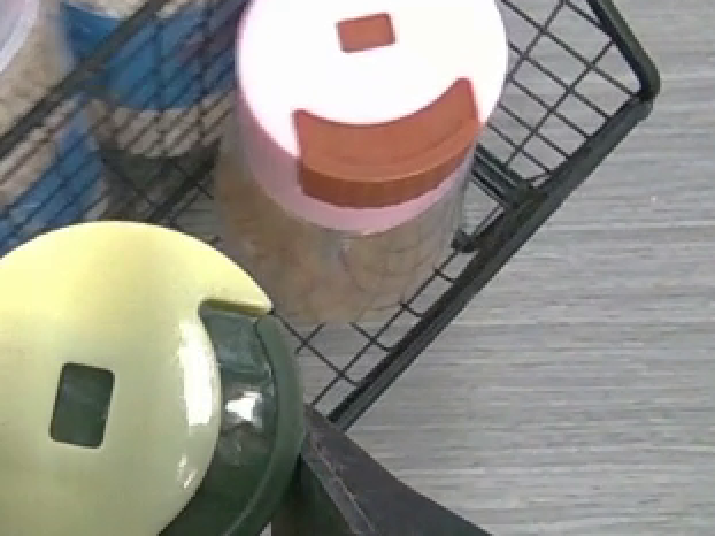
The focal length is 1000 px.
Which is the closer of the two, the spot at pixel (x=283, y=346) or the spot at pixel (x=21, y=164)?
Closer: the spot at pixel (x=283, y=346)
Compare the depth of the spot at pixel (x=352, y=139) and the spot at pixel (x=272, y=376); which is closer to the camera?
The spot at pixel (x=272, y=376) is in front.
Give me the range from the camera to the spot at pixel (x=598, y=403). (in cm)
Around 32.4 cm.
